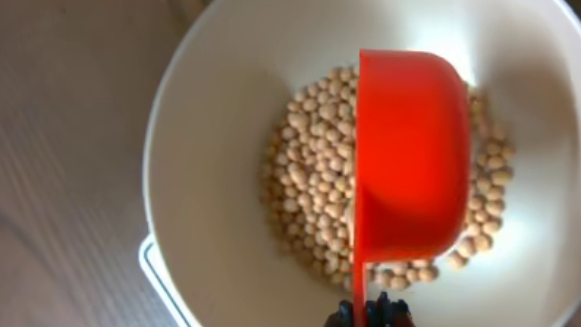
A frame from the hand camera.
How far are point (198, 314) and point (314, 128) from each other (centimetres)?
9.6 cm
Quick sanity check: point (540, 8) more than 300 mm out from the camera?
nope
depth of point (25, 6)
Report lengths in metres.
0.378 m
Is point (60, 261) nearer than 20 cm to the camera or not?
nope
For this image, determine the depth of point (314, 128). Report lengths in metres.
0.224 m
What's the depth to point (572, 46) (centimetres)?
13.6 cm
